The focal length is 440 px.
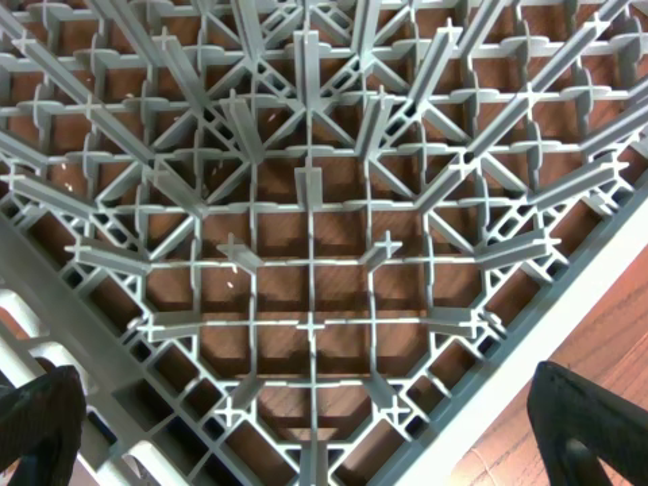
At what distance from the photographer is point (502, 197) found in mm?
283

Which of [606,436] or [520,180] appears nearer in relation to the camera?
[606,436]

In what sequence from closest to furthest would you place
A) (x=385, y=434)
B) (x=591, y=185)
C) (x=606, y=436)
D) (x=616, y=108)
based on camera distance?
(x=606, y=436) < (x=591, y=185) < (x=385, y=434) < (x=616, y=108)

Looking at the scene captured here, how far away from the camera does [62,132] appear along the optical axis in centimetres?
30.5

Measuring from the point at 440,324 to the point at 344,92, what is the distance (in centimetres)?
16.5

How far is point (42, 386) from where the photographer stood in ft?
0.25

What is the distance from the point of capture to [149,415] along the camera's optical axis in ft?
0.82

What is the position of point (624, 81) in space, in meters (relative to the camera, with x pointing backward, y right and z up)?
(-0.312, 0.210, 0.113)

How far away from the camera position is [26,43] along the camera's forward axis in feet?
0.75

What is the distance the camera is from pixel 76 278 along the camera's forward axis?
287 mm

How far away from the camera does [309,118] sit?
299 mm

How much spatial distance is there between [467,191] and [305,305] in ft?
0.44

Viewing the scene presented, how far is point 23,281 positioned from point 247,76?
195mm

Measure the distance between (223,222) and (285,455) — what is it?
0.508 ft

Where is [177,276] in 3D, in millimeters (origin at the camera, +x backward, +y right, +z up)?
(-294, -100, -22)

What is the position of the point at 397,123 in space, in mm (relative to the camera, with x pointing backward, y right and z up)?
(-302, 50, 82)

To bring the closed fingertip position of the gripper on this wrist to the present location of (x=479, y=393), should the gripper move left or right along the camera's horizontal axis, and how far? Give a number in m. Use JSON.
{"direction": "right", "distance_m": 0.096}

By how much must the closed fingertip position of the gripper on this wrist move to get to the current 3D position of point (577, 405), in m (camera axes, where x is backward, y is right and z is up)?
(0.013, 0.051, 0.004)

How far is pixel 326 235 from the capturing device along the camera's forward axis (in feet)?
0.99

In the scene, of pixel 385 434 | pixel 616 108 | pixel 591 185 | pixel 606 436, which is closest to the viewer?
pixel 606 436

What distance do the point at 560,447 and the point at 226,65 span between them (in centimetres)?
30.3

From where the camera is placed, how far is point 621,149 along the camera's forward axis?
29.8 centimetres

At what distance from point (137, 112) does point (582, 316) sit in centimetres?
31.8

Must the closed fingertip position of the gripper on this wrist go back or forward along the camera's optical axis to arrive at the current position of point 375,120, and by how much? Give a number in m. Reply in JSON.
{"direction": "forward", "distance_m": 0.153}

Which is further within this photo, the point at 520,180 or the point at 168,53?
the point at 520,180

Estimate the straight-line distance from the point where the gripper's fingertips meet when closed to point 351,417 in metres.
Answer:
0.21

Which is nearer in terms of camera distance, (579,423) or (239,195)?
(579,423)
